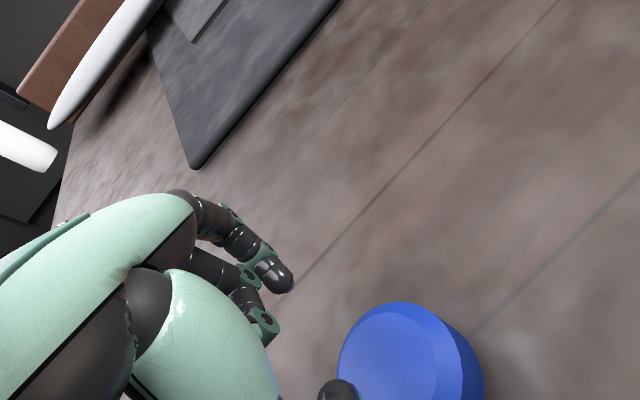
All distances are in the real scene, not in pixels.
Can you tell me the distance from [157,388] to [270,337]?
0.060 metres

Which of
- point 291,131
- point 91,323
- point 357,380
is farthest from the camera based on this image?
point 291,131

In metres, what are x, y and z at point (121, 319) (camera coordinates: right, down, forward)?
(-0.033, 0.020, 0.064)

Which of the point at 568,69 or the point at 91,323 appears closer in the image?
the point at 91,323

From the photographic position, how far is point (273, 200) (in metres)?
0.282

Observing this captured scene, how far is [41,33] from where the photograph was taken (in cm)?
187.1

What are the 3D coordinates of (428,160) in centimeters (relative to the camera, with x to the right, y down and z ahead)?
(5.8, -2.1, 20.6)

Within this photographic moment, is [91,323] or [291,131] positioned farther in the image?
[291,131]

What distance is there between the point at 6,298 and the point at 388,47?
271mm

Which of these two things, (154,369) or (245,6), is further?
(245,6)

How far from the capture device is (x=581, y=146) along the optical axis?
0.516 ft

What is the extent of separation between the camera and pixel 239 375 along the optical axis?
76 millimetres

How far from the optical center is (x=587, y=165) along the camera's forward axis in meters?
0.152

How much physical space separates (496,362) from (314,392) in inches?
3.40

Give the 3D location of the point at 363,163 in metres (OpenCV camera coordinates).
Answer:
(0.027, -0.022, 0.238)

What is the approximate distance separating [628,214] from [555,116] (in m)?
0.054

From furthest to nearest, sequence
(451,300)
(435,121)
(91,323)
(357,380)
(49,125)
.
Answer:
(49,125) > (435,121) > (451,300) > (357,380) > (91,323)

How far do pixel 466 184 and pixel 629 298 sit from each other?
0.252 feet

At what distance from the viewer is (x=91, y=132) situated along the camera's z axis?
0.875 metres

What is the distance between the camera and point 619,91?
0.517ft

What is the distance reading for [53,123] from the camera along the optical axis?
31.56 inches

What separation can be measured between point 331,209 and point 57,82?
111.8 centimetres

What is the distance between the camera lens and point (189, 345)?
71 mm
